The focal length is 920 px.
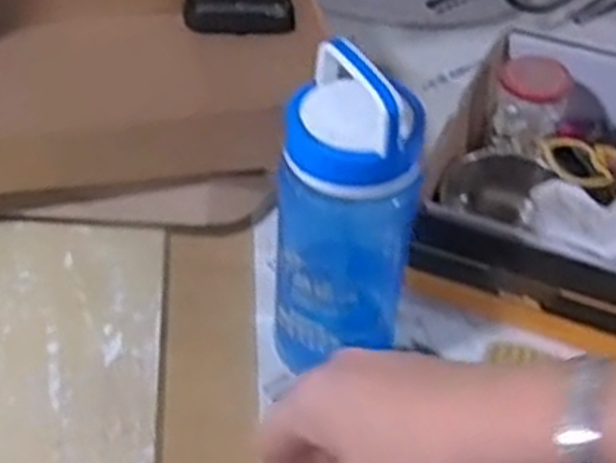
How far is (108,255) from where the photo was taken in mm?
856

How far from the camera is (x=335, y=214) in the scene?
662mm

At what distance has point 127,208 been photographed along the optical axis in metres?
0.849

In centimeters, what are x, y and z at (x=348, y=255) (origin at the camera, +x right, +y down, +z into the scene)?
(2.9, 1.7, 69.3)

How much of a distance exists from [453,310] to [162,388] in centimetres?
27.6

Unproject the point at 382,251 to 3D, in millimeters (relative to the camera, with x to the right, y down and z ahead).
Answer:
(54, 14, 703)

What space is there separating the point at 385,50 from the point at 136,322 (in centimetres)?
50.9

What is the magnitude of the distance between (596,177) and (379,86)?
339 mm

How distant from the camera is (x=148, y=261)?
33.68 inches

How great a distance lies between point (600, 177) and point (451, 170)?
129 mm

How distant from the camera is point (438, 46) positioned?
114.8 cm

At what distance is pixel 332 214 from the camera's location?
2.172 ft

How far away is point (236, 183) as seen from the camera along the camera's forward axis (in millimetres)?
817

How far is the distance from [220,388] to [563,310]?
296 mm

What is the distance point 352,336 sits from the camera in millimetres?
737

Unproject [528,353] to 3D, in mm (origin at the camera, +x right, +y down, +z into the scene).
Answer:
(184, 102, 819)

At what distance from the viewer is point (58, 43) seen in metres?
0.973
